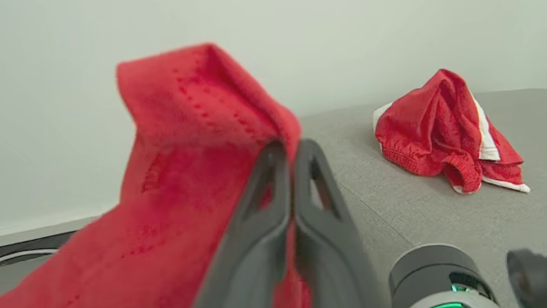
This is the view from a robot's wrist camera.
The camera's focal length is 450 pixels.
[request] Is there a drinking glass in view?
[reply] No, there isn't.
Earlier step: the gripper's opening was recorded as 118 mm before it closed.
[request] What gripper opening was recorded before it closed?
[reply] The recorded gripper opening was 118 mm.
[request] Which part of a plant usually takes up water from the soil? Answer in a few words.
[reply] The roots
[request] What distance is the point at (438, 134) from the camera at?
[reply] roughly 22.3 inches
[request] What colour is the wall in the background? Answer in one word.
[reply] White
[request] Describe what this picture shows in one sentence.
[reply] A gripper holds a piece of red fabric, with another crumpled red and white cloth lying on a grey surface behind it.
